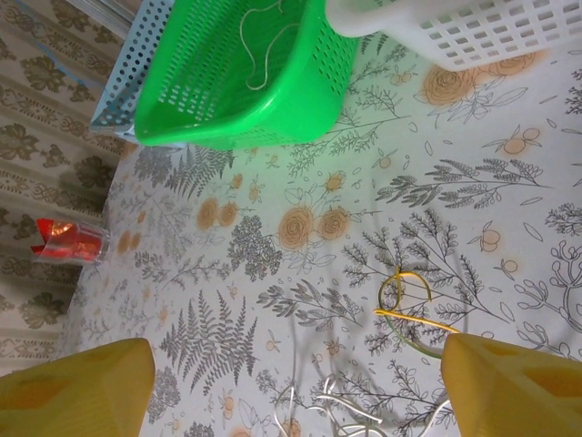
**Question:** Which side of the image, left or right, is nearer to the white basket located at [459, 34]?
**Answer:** Right.

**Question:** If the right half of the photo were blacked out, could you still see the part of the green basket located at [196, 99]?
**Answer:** Yes.

